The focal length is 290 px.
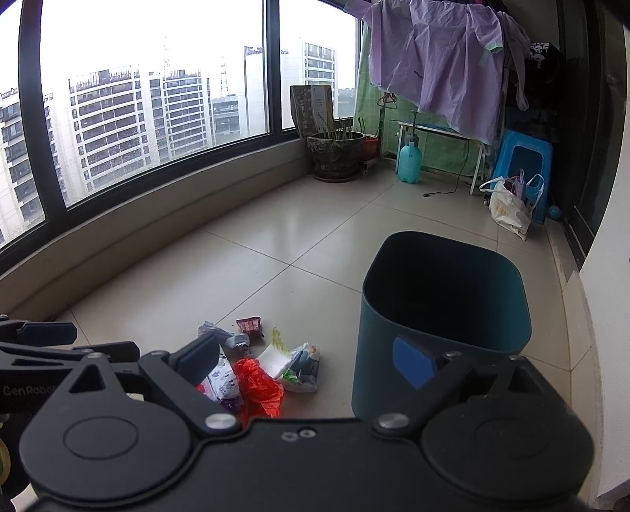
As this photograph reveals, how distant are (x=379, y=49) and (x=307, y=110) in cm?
52.2

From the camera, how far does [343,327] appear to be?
639mm

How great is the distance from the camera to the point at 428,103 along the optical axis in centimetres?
109.8

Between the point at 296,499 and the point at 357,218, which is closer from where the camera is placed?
the point at 296,499

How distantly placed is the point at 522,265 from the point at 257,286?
881 mm

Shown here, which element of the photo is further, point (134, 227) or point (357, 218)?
point (357, 218)

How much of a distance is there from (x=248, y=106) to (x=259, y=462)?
1.341 m

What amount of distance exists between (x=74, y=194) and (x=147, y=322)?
1.636 ft

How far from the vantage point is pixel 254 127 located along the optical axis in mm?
1197

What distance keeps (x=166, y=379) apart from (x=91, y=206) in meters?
0.905

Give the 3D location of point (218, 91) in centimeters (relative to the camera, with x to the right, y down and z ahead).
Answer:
(-39.1, -71.1, 96.6)

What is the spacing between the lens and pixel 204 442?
0.153 ft

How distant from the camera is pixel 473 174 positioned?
4.326 ft

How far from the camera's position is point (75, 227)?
2.058 feet

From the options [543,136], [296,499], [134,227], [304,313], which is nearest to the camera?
[296,499]

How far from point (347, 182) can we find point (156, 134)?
0.912 m

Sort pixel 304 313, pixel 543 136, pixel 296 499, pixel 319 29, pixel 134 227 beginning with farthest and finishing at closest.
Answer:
pixel 319 29, pixel 543 136, pixel 134 227, pixel 304 313, pixel 296 499

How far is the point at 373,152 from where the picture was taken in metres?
1.511

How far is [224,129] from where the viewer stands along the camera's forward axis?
3.507 ft

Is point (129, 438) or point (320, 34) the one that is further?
point (320, 34)

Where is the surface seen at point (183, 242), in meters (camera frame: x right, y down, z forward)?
(-0.462, -0.086, 0.935)

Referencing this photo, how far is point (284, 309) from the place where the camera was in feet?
2.244

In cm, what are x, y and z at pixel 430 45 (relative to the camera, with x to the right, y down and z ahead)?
(52.5, -100.2, 94.0)
